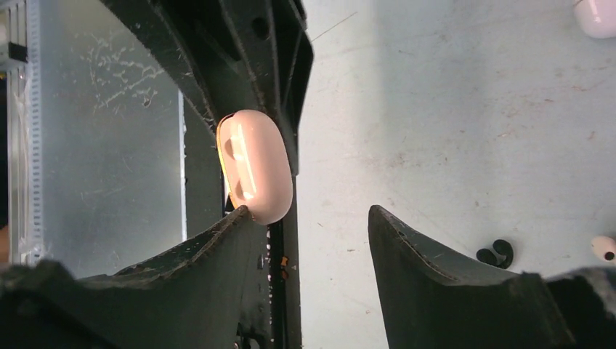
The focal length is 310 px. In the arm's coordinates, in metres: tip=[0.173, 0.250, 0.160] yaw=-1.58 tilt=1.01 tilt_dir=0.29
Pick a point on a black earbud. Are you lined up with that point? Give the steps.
Black earbud: pixel (503, 249)
Spot straight below the gripper: (381, 202)
Error right in the picture ~ 0.095 m
Error up in the picture ~ -0.036 m
Picture right, in the arm's axes = (cos(yaw), sin(yaw)) = (cos(-1.58), sin(-1.58)) = (-0.009, -1.000)
Picture up, in the arm's axes = (-sin(yaw), cos(yaw)) = (1.000, -0.009)
Move = error right * picture right + error up * picture up = 0.095 * (-0.009, -1.000) + (-0.036) * (1.000, -0.009) = (-0.037, -0.095) m
Goal = tip + move = (0.173, 0.250) + (-0.037, -0.095) = (0.136, 0.155) m
Distance to move = sqrt((-0.037)**2 + (-0.095)**2) = 0.102 m
Lined up (within 0.02 m)? 0.102 >= 0.02, so no
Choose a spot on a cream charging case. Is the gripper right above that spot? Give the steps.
Cream charging case: pixel (249, 137)
Spot straight below the gripper: (381, 202)
Error right in the picture ~ -0.021 m
Error up in the picture ~ 0.035 m
Picture right, in the arm's axes = (cos(yaw), sin(yaw)) = (cos(-1.58), sin(-1.58)) = (-0.009, -1.000)
Picture up, in the arm's axes = (-sin(yaw), cos(yaw)) = (1.000, -0.009)
Move = error right * picture right + error up * picture up = -0.021 * (-0.009, -1.000) + 0.035 * (1.000, -0.009) = (0.035, 0.021) m
Goal = tip + move = (0.173, 0.250) + (0.035, 0.021) = (0.208, 0.271) m
Distance to move = sqrt(0.035**2 + 0.021**2) = 0.041 m
Lined up (within 0.02 m)? 0.041 >= 0.02, so no
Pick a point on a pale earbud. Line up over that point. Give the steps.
Pale earbud: pixel (601, 243)
Spot straight below the gripper: (381, 202)
Error right in the picture ~ 0.153 m
Error up in the picture ~ -0.029 m
Picture right, in the arm's axes = (cos(yaw), sin(yaw)) = (cos(-1.58), sin(-1.58)) = (-0.009, -1.000)
Picture up, in the arm's axes = (-sin(yaw), cos(yaw)) = (1.000, -0.009)
Move = error right * picture right + error up * picture up = 0.153 * (-0.009, -1.000) + (-0.029) * (1.000, -0.009) = (-0.030, -0.153) m
Goal = tip + move = (0.173, 0.250) + (-0.030, -0.153) = (0.143, 0.097) m
Distance to move = sqrt((-0.030)**2 + (-0.153)**2) = 0.156 m
Already lined up (within 0.02 m)? 0.156 >= 0.02, so no
